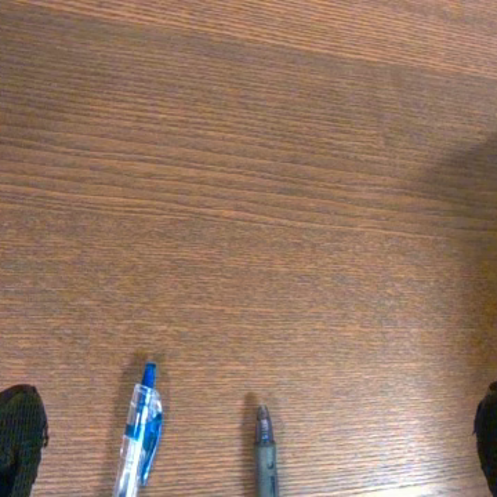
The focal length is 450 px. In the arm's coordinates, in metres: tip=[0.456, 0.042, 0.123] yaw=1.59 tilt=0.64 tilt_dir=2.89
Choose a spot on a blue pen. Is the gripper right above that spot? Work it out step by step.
Blue pen: at (142, 435)
Spot straight below the gripper: (213, 357)
Gap right in the picture ≈ -0.031 m
Gap up in the picture ≈ -0.034 m
Picture right, in the arm's axes = (cos(yaw), sin(yaw)) = (cos(1.59), sin(1.59)) = (-0.019, 1.000)
Picture up, in the arm's axes = (-sin(yaw), cos(yaw)) = (-1.000, -0.019)
Move = gap right × picture right + gap up × picture up = -0.031 × (-0.019, 1.000) + (-0.034) × (-1.000, -0.019) = (0.035, -0.030) m
New position = tip + move = (0.456, 0.042) + (0.035, -0.030) = (0.491, 0.012) m
Distance to move = √(0.035² + (-0.030)²) = 0.046 m
Lined up (within 0.02 m)? 0.046 ≥ 0.02, so no
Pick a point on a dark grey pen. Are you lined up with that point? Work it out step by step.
Dark grey pen: at (264, 443)
Spot straight below the gripper: (213, 357)
Gap right in the picture ≈ 0.026 m
Gap up in the picture ≈ -0.042 m
Picture right, in the arm's axes = (cos(yaw), sin(yaw)) = (cos(1.59), sin(1.59)) = (-0.019, 1.000)
Picture up, in the arm's axes = (-sin(yaw), cos(yaw)) = (-1.000, -0.019)
Move = gap right × picture right + gap up × picture up = 0.026 × (-0.019, 1.000) + (-0.042) × (-1.000, -0.019) = (0.042, 0.027) m
New position = tip + move = (0.456, 0.042) + (0.042, 0.027) = (0.498, 0.069) m
Distance to move = √(0.042² + 0.027²) = 0.050 m
Lined up (within 0.02 m)? 0.050 ≥ 0.02, so no
